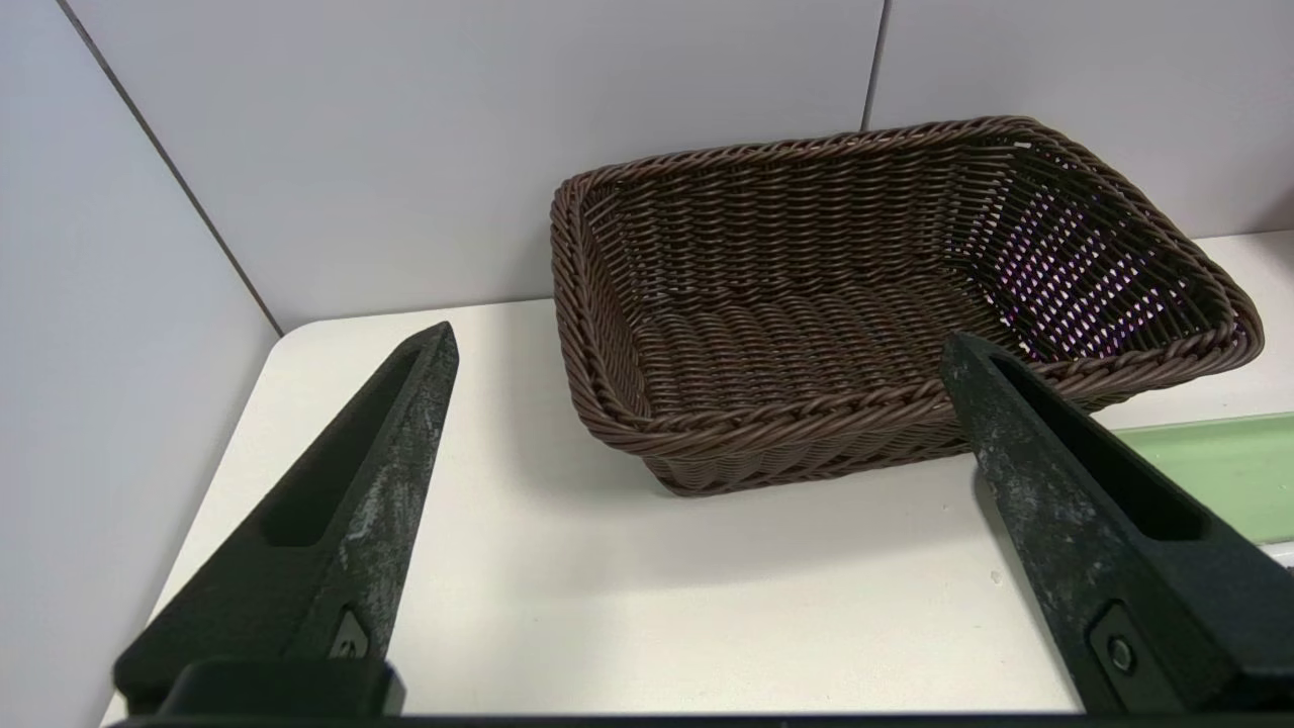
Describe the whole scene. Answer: A dark brown woven basket sits empty on a white surface, against pale panel walls. Part of a flat green object is visible at the right, and something purple shows through the weave on the basket's right side. Two dark, worn gripper fingers reach in from the bottom corners.
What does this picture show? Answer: A robot gripper's two dark fingers are open over a white surface, with an empty brown woven basket beyond them.
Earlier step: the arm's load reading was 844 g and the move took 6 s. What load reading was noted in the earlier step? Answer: 844 g
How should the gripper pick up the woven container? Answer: Grip it gently by its rim.
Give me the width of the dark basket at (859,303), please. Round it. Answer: 8 inches
